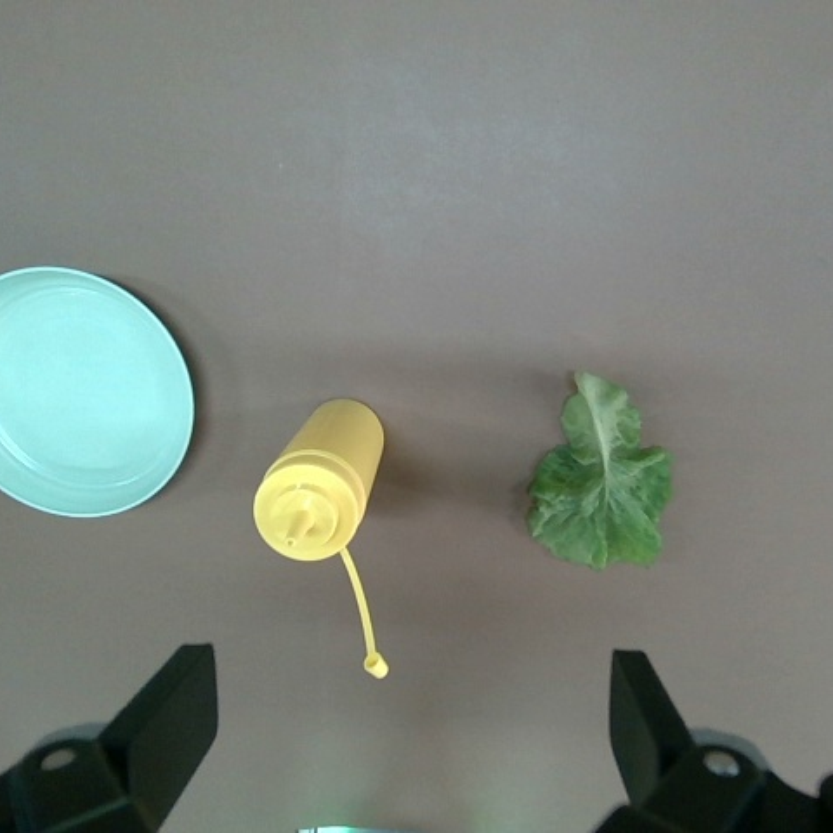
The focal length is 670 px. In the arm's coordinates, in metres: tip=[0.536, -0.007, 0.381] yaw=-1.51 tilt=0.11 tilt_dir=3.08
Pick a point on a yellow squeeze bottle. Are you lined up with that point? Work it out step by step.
Yellow squeeze bottle: pixel (311, 495)
Spot straight below the gripper: (451, 385)
Gap right in the picture ~ -0.076 m
Gap up in the picture ~ -0.031 m
Picture right, in the arm's axes = (cos(yaw), sin(yaw)) = (cos(-1.51), sin(-1.51)) = (0.061, -0.998)
Picture up, in the arm's axes = (-sin(yaw), cos(yaw)) = (0.998, 0.061)
Move = gap right * picture right + gap up * picture up = -0.076 * (0.061, -0.998) + (-0.031) * (0.998, 0.061) = (-0.036, 0.074) m
Target = tip + move = (0.536, -0.007) + (-0.036, 0.074) = (0.500, 0.067) m
Distance to move = sqrt((-0.036)**2 + 0.074**2) = 0.082 m
Lined up (within 0.02 m)? 0.082 >= 0.02, so no
